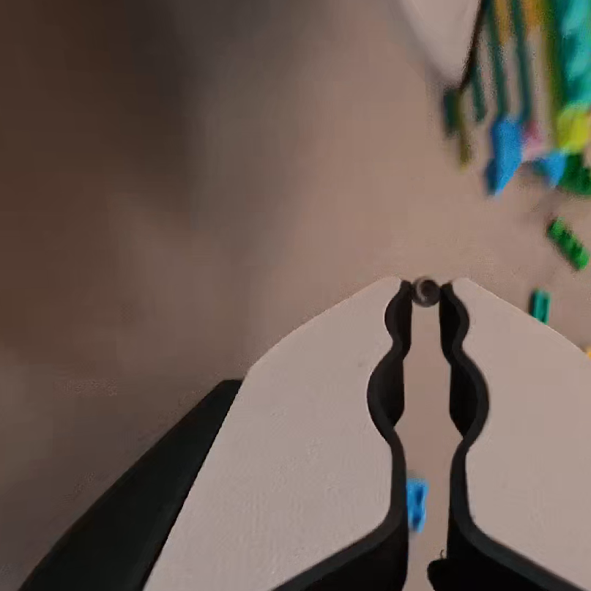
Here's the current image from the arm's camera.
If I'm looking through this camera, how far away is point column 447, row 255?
8.3 in
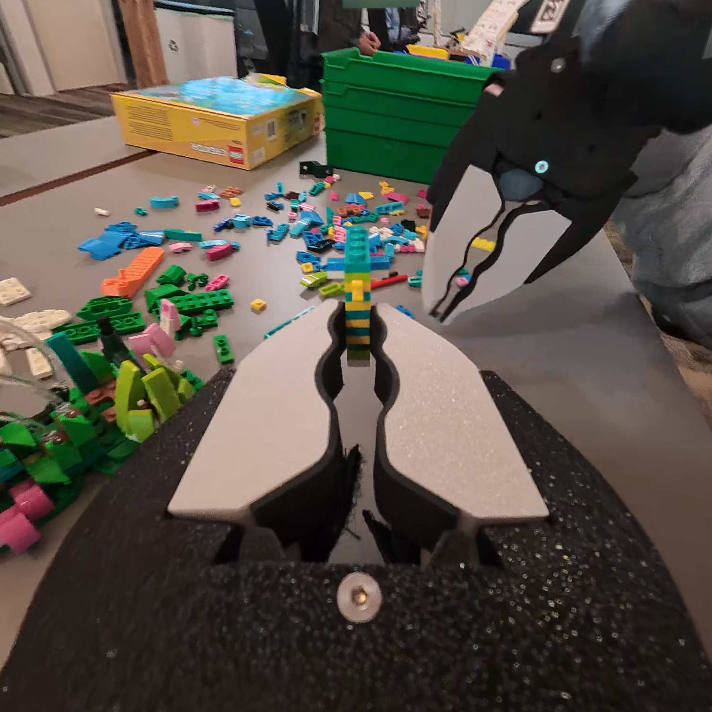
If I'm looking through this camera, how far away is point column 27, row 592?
5.5 in
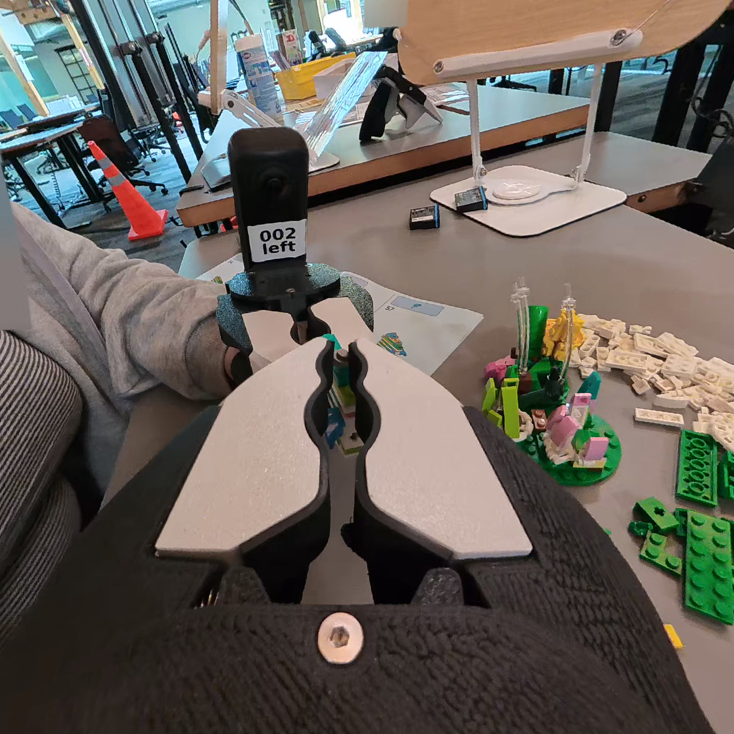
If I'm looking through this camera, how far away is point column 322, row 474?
3.0 in
